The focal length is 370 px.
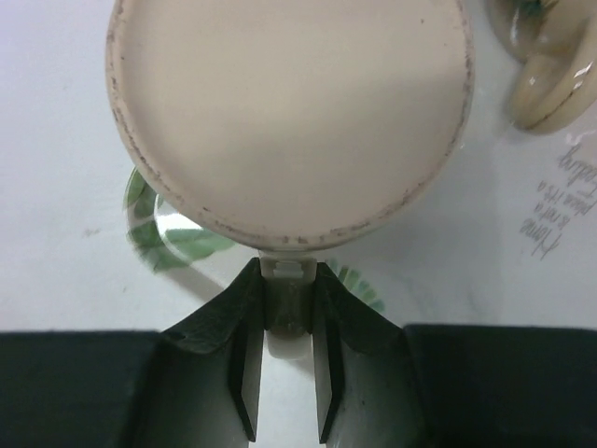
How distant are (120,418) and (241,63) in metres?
0.086

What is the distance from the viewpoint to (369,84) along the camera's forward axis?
98 millimetres

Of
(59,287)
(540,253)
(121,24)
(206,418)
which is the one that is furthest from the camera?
(59,287)

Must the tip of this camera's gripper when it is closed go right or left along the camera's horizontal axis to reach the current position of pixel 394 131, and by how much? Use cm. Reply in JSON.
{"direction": "right", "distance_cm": 2.9}

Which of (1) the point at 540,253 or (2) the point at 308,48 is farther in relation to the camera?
(1) the point at 540,253

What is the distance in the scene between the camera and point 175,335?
74 millimetres

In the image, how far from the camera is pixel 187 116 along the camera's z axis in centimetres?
9.4

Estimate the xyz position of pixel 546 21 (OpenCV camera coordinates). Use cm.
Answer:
(10.6, -8.6, 15.5)

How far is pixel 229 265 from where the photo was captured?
222 millimetres

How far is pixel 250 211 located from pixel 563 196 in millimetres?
194

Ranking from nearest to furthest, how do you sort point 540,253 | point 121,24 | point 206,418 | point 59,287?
point 206,418, point 121,24, point 540,253, point 59,287

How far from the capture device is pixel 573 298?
0.205m

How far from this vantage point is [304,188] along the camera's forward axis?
96 mm

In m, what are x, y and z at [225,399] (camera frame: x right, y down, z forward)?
(-0.013, 0.032, 0.066)

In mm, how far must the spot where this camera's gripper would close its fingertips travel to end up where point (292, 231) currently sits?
58

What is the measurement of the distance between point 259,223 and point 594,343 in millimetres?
71

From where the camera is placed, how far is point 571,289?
0.205 meters

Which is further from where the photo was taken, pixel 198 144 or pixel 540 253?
pixel 540 253

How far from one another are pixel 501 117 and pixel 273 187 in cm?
16.9

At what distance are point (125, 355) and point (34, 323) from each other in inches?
10.26

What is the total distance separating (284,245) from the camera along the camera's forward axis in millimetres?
93

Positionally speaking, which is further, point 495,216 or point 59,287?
point 59,287

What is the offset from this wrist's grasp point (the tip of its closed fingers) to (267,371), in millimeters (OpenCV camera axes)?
(-15, 74, 79)

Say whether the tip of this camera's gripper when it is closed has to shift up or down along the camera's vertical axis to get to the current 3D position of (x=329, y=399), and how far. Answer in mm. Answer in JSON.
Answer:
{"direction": "down", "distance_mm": 27}

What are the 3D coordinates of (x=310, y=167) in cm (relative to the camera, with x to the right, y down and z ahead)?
(0.4, -1.4, 9.6)

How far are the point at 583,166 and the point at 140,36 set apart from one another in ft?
0.742

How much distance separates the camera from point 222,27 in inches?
3.73
